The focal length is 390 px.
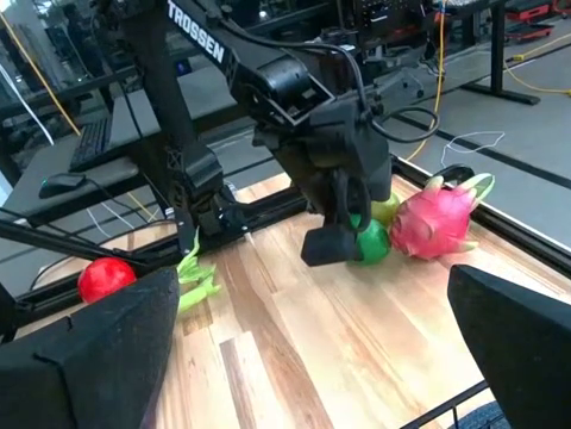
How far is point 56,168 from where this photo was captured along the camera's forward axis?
1.092m

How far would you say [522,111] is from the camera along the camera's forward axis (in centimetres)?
275.2

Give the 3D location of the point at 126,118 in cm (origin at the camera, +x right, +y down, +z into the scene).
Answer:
(-45.6, -27.5, 109.7)

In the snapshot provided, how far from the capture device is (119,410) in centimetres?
7.5

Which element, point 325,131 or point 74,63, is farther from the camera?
point 74,63

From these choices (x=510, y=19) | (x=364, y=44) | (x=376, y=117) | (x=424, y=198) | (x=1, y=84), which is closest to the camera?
(x=376, y=117)

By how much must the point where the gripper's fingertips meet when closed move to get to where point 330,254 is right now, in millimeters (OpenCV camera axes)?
(44, 30, 358)

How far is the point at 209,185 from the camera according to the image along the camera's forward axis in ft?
2.080

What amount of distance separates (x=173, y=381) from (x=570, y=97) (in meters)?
3.343

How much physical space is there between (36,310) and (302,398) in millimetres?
488

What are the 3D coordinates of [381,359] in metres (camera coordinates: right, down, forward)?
(0.104, 0.157, 0.417)

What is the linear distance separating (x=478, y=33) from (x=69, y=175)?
4364mm

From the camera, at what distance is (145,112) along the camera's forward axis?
3.459 feet

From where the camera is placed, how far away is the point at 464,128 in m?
2.766

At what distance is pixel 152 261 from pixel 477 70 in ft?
12.921

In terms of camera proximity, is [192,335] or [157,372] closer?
[157,372]

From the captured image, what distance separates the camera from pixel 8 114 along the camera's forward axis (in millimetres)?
3026

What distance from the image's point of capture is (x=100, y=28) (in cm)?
49.9

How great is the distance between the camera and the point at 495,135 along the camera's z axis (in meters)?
2.558

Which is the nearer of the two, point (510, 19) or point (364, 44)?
point (364, 44)

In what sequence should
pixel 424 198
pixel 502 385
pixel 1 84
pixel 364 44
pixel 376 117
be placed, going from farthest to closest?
pixel 1 84, pixel 364 44, pixel 424 198, pixel 376 117, pixel 502 385

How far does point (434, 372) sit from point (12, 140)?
368.3 centimetres

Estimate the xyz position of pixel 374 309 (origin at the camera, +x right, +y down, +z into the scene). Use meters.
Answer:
(0.110, 0.117, 0.477)

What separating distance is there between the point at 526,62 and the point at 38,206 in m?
4.073

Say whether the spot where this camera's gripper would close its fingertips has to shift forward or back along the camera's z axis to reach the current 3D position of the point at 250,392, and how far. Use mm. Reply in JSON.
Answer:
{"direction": "forward", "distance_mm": 314}

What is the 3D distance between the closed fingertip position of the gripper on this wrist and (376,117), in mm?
333

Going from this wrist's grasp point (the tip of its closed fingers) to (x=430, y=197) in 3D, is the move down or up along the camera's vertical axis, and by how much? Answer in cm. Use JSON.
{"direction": "up", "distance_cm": 4.1}
